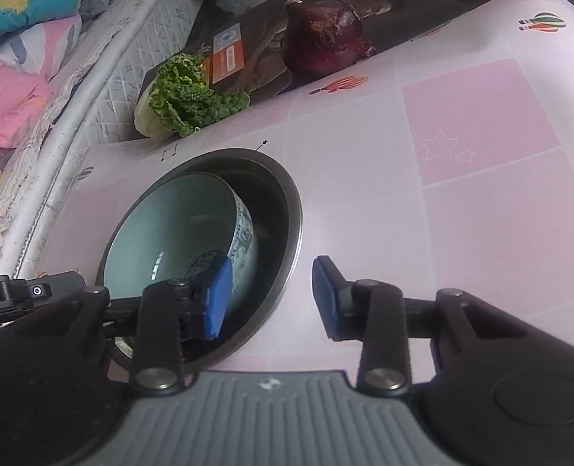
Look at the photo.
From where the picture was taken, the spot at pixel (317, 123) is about 31.4 centimeters away.
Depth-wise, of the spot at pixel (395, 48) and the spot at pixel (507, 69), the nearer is the spot at pixel (507, 69).
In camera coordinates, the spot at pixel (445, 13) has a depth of 38.5 centimeters.
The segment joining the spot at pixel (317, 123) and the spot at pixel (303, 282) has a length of 14.1 centimeters.
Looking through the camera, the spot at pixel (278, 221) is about 22.9 centimeters away.
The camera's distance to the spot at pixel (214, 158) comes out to 27.7 centimeters.
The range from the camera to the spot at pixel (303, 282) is 24.7 centimeters.
